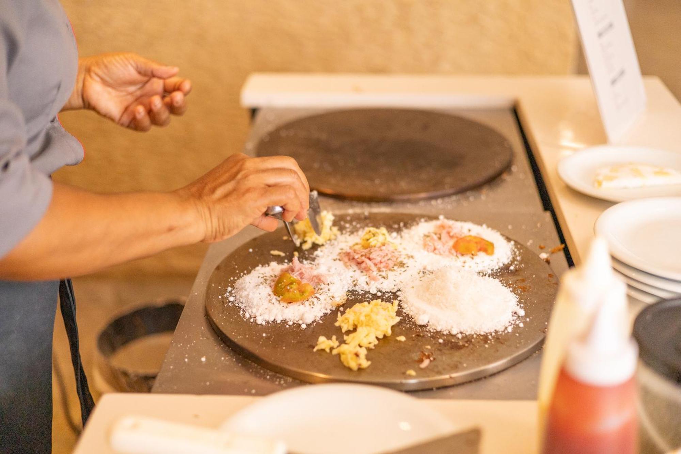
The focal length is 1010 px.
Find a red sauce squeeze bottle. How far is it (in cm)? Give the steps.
Position in the image: (596, 386)
Edge pixels: (583, 452), (619, 281)
Size in pixels = √((619 - 583)² + (452 - 281)²) = 175 px
Real size ≈ 14.7 cm
Depth = focal length × real size / size in pixels = 1010 × 14.7 / 175 = 84.8 cm
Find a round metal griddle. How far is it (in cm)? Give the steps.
Position in the image: (388, 349)
Edge pixels: (208, 317), (543, 333)
Size in pixels = √((543 - 208)² + (333 - 317)²) = 335 px
Real size ≈ 38.5 cm
Depth = focal length × real size / size in pixels = 1010 × 38.5 / 335 = 116.1 cm
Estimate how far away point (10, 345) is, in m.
1.317
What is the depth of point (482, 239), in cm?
136.2
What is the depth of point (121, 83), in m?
1.581
